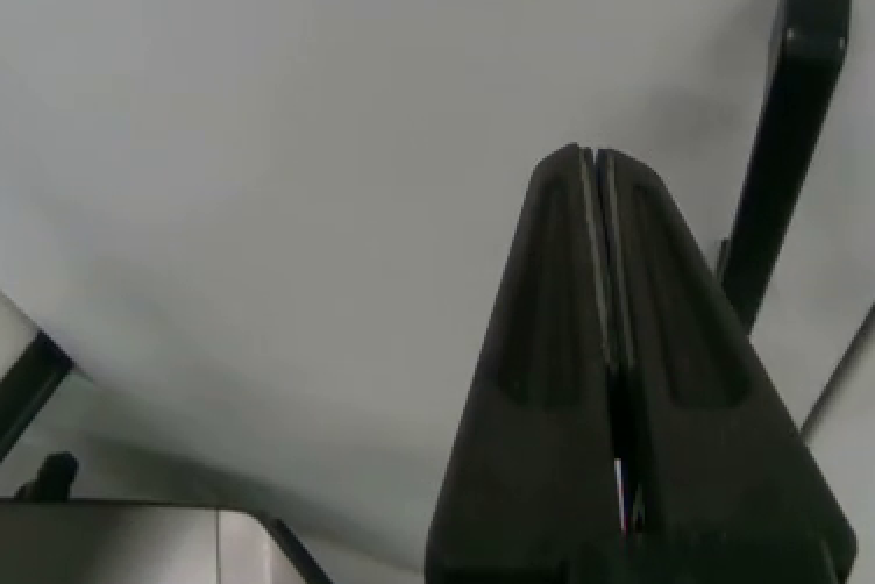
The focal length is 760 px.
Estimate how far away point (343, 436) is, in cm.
42.5
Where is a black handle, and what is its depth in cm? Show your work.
Location: (811, 31)
Edge pixels: (754, 140), (811, 153)
Size in the image = √((811 − 754)² + (153 − 140)²) = 58 px
Actual size ≈ 1.0 cm
Depth = focal length × actual size ÷ size in the image = 760 × 1.0 ÷ 58 = 13.1 cm
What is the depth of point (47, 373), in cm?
44.3
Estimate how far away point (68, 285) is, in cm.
35.9
